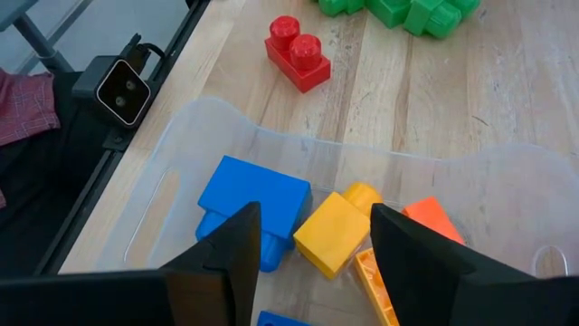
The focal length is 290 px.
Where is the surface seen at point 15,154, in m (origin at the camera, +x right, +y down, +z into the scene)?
(-0.461, -0.017, 0.484)

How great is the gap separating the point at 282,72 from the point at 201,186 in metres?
0.13

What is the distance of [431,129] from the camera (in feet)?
0.76

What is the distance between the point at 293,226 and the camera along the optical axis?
17.4 cm

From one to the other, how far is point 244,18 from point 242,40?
34 millimetres

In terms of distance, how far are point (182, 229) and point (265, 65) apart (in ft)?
0.55

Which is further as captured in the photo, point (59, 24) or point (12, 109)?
point (59, 24)

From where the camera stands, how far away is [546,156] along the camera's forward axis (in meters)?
0.21

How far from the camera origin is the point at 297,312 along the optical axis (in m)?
0.18

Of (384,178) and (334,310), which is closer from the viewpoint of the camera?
(334,310)

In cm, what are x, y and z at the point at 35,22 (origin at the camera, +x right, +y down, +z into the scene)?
(-158.2, -88.3, 179.2)

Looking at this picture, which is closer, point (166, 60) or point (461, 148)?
point (461, 148)

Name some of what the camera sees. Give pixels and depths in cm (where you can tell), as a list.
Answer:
- blue block (252,186): 18.5 cm
- clear box (211,129)
- orange brick (432,222)
- yellow brick (340,225): 16.9 cm

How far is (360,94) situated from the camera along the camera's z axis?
254 millimetres

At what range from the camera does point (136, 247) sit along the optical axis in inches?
8.47

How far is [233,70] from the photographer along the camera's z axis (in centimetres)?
28.5

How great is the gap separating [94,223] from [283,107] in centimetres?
18.0

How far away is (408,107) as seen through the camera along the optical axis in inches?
9.54
